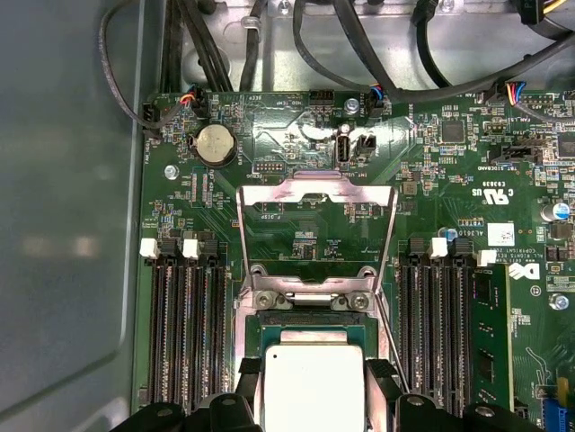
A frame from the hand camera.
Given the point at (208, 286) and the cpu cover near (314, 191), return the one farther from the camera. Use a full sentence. For the point at (208, 286) versus the cpu cover near (314, 191), the deeper object is the point at (208, 286).
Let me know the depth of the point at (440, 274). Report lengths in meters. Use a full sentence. The point at (440, 274) lies at roughly 0.172 meters from the camera.
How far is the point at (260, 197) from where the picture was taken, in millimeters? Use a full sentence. Seen from the camera, the point at (260, 197) lies at a depth of 138 millimeters.
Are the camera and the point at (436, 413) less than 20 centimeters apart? yep
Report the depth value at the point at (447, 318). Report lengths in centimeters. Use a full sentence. The camera sees the point at (447, 318) at a depth of 17.1 centimeters.
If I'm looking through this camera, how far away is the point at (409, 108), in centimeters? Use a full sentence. In camera coordinates, the point at (409, 108) has a depth of 18.5 centimeters.
